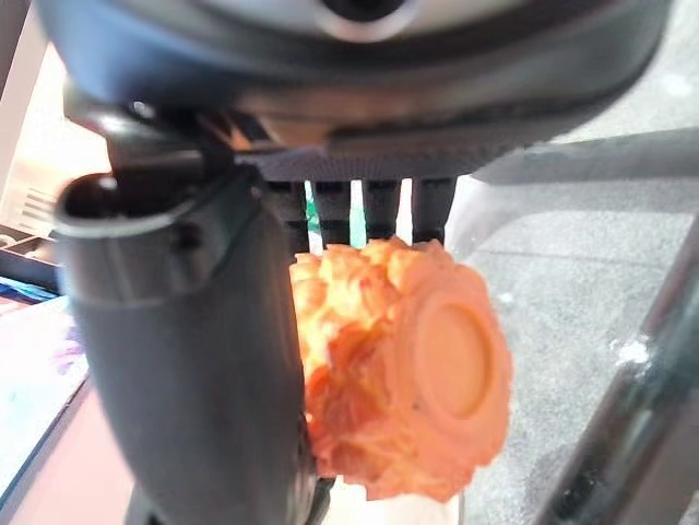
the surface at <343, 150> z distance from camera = 6 centimeters.
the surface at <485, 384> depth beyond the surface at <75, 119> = 5 centimeters.
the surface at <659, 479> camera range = 14 centimeters.
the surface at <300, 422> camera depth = 7 centimeters.
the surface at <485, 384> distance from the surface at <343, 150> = 7 centimeters.
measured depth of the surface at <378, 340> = 8 centimeters.
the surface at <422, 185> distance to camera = 10 centimeters.
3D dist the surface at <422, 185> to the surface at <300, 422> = 8 centimeters.
